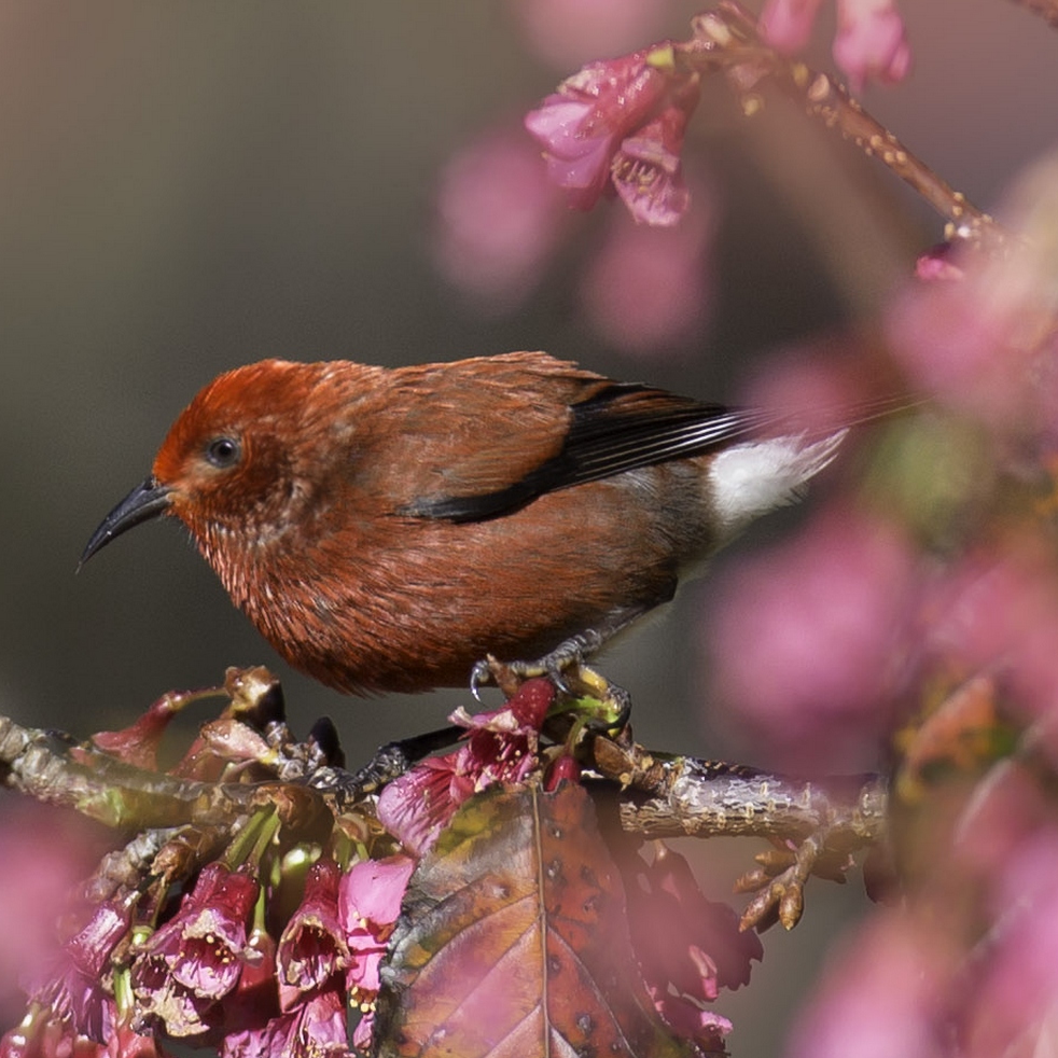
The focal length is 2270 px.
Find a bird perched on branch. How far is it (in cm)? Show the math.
Pixel: (458, 507)
Edge pixels: (98, 527), (831, 458)
Apparent size = sqrt((831 - 98)^2 + (527 - 458)^2) = 736 px
Physical size: about 11.4 cm
Distance from the camera = focal length * physical size / apparent size = 2270 * 11.4 / 736 = 35.2 cm
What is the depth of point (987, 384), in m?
0.159
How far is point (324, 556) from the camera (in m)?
0.348
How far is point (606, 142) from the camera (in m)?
0.209
